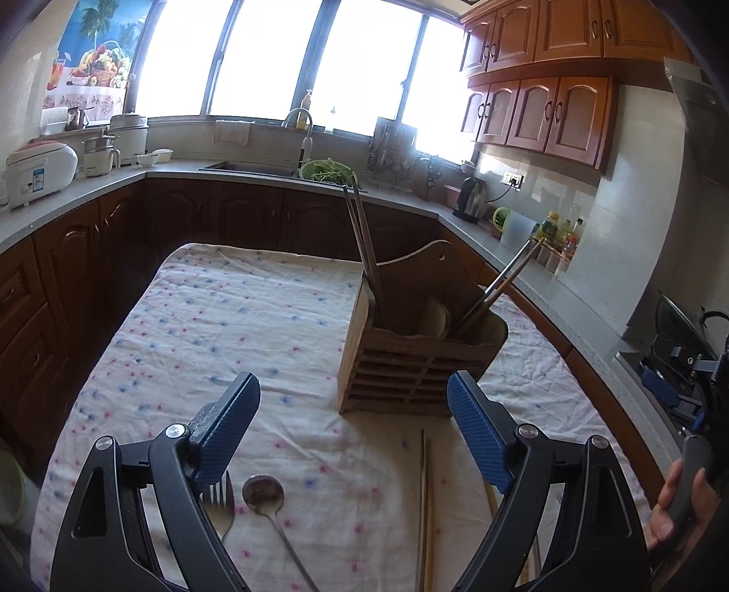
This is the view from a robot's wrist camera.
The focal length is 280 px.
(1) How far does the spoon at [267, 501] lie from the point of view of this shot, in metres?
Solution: The spoon at [267, 501] is at a depth of 0.18 metres.
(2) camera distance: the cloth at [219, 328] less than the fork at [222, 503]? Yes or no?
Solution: no
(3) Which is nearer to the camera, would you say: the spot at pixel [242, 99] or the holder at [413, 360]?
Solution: Looking at the spot at pixel [242, 99] and the holder at [413, 360], what sits nearer the lens is the holder at [413, 360].
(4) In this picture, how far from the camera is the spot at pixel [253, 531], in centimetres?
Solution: From the viewpoint of this photo, the spot at pixel [253, 531] is 15 centimetres away.
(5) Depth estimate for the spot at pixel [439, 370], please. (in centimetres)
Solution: The distance from the camera to the spot at pixel [439, 370] is 26 centimetres.
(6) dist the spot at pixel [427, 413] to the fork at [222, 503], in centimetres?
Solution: Measured point to point, the spot at pixel [427, 413] and the fork at [222, 503] are 24 centimetres apart.
